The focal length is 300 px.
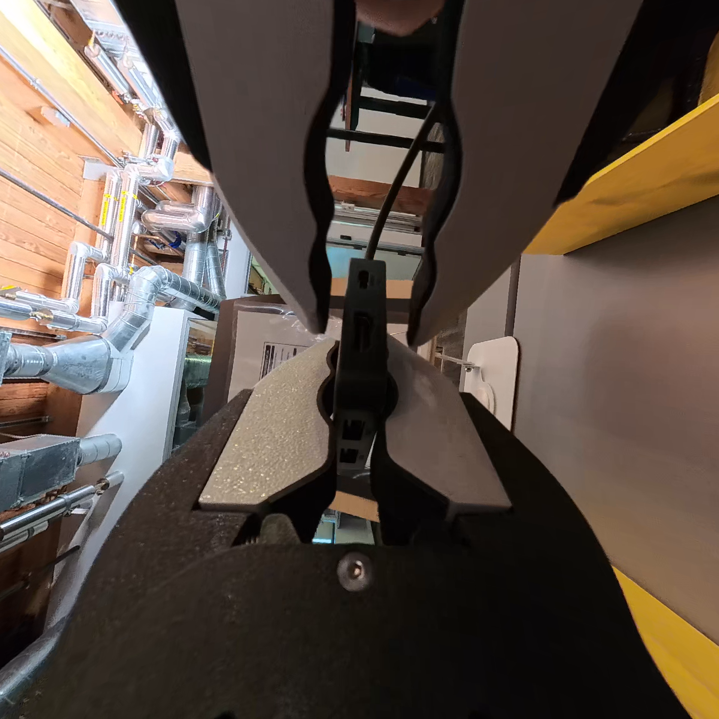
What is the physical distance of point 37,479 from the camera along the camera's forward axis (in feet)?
6.128

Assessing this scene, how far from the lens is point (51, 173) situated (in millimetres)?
2424

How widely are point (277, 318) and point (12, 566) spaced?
3.820 metres

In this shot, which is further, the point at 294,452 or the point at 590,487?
the point at 590,487

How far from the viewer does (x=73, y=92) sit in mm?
1990

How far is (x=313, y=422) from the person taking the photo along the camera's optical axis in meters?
0.083

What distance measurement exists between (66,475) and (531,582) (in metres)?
2.978

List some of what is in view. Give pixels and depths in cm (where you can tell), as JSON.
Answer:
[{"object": "switch", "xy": [362, 350], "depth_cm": 8.7}, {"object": "flat grey tabletop", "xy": [622, 389], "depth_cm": 26.4}, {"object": "thin black cable", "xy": [393, 194]}, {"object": "yellow plastic bin", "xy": [622, 186], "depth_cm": 20.1}]

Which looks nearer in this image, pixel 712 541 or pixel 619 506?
pixel 712 541

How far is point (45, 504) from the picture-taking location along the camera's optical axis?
1942 mm

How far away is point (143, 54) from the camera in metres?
0.054

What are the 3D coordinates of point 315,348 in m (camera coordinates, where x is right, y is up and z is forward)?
(-0.017, 0.004, 0.115)

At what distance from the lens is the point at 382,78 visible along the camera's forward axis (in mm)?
2341

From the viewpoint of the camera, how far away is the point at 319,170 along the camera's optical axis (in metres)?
0.072

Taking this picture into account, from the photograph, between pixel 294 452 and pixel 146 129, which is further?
pixel 146 129

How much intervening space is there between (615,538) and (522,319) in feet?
0.891

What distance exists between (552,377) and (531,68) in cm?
36.6

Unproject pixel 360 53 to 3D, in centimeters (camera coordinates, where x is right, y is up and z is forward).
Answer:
(0.3, 187.5, 185.0)
